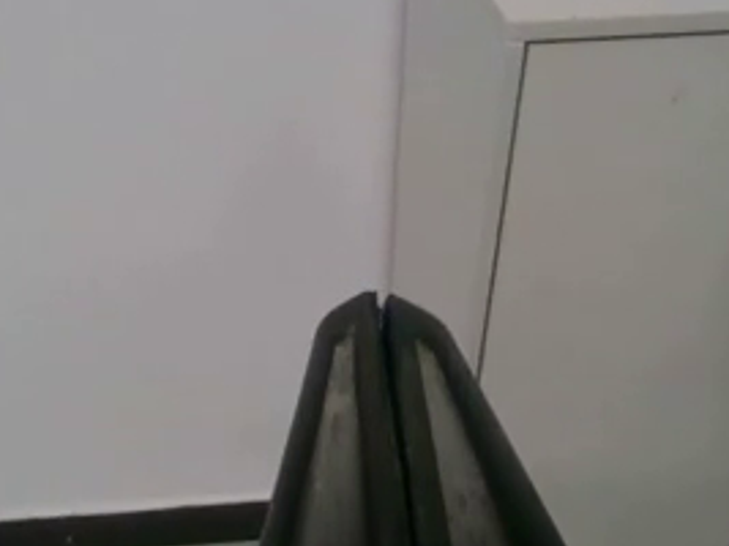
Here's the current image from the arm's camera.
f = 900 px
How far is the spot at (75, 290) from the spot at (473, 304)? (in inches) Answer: 19.1 inches
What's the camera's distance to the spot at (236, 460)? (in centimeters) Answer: 107.6 centimeters
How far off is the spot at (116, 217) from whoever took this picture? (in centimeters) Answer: 85.0 centimeters
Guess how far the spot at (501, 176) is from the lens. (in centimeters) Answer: 51.3 centimeters
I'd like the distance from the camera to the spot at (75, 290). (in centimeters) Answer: 89.3 centimeters
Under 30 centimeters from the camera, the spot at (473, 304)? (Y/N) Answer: N
